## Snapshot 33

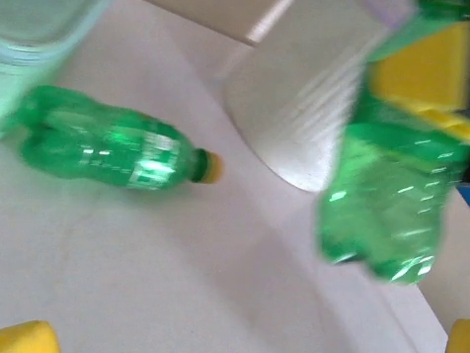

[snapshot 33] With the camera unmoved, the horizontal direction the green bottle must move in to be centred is right.
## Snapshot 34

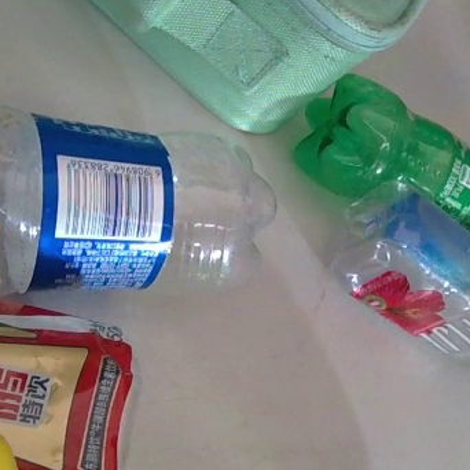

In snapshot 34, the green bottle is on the right.
